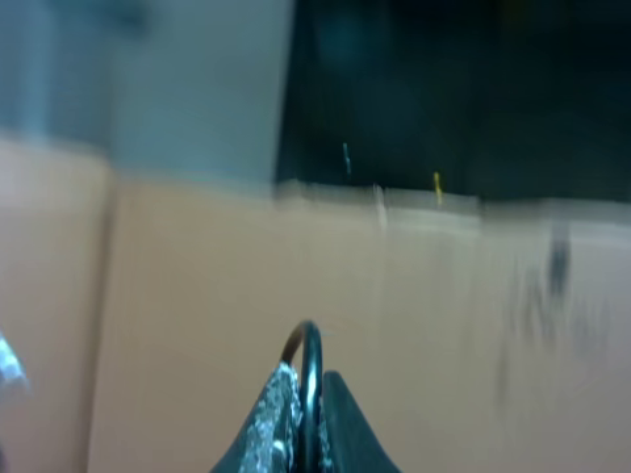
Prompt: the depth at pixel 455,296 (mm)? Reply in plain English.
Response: The picture puts pixel 455,296 at a depth of 581 millimetres.

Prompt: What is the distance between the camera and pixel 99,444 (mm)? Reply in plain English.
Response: Pixel 99,444 has a depth from the camera of 1016 millimetres.

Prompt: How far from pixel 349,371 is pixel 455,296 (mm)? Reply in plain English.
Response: distance from pixel 455,296 to pixel 349,371 is roughly 207 millimetres

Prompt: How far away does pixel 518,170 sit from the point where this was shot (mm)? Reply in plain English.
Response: Along the camera's viewing axis, pixel 518,170 is 2053 millimetres out.

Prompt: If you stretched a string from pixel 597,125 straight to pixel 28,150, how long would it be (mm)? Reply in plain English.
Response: Going straight from pixel 597,125 to pixel 28,150 covers 2187 millimetres.

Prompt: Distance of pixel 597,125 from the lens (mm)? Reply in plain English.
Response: The z-distance from the camera to pixel 597,125 is 1927 millimetres.

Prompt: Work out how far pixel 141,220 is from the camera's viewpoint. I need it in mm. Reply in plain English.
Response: The distance from the camera to pixel 141,220 comes out to 971 millimetres.

